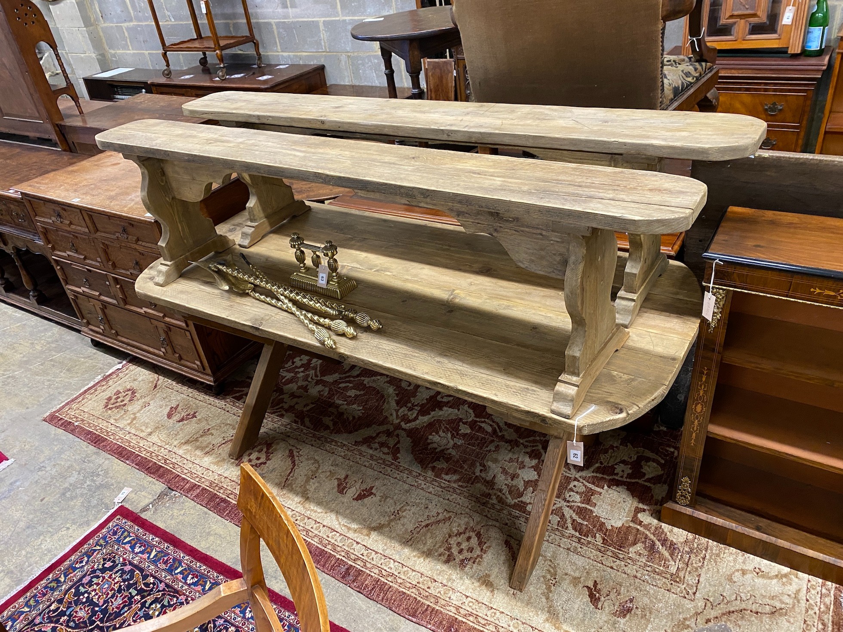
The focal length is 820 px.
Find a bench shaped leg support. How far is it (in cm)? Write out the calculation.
Position in the image: (588, 316)
Edge pixels: (570, 417), (599, 228)
Apparent size = √((599 - 570)² + (417 - 228)²) = 191 px
Physical size ≈ 43.0 cm
Depth = focal length × physical size / apparent size = 820 × 43.0 / 191 = 184.6 cm
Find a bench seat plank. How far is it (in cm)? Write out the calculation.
Position in the image: (434, 175)
Edge pixels: (101, 133), (699, 209)
Apparent size = √((699 - 101)² + (209 - 133)²) = 603 px
Physical size ≈ 132.6 cm
Depth = focal length × physical size / apparent size = 820 × 132.6 / 603 = 180.3 cm
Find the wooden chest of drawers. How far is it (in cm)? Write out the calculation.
Position in the image: (117, 257)
Edge pixels: (56, 171), (215, 383)
Apparent size = √((215 - 56)² + (383 - 171)²) = 265 px
Physical size ≈ 100.0 cm
Depth = focal length × physical size / apparent size = 820 × 100.0 / 265 = 309.4 cm
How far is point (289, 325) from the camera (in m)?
2.265
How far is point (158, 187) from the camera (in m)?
2.421
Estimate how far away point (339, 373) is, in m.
3.254
